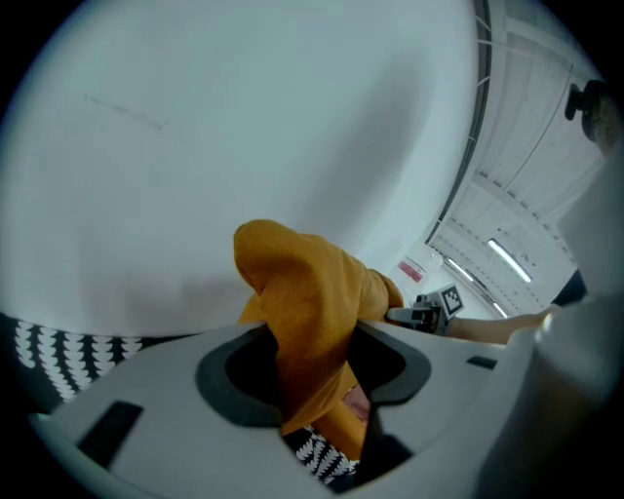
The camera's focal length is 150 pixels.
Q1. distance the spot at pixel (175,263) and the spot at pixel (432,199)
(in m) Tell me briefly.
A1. I'd say 1.552 m.

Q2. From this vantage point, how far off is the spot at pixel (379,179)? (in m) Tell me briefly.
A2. Roughly 0.356 m from the viewpoint.

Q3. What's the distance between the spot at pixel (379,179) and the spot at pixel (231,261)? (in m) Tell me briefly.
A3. Somewhere around 0.399 m.

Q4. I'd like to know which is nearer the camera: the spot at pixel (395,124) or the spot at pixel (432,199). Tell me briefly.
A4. The spot at pixel (395,124).

